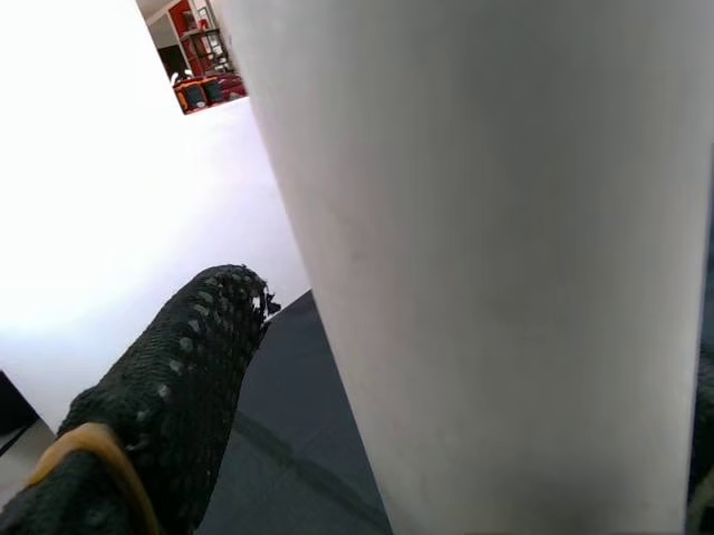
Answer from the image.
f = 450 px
Tell me which of pixel [316, 498] and pixel [504, 139] is more distant from the lens. Answer: Pixel [316, 498]
Which object has the greater depth, pixel [610, 44] or pixel [427, 515]? Answer: Pixel [427, 515]
490 millimeters — is pixel [319, 476] closer than that to the camera? Answer: Yes
Say the depth of pixel [626, 211]. A rough figure will do. Answer: 38 millimeters
What's the spatial distance between pixel [319, 476] and pixel [626, 211]? A rough figure will do. Answer: 221 millimeters
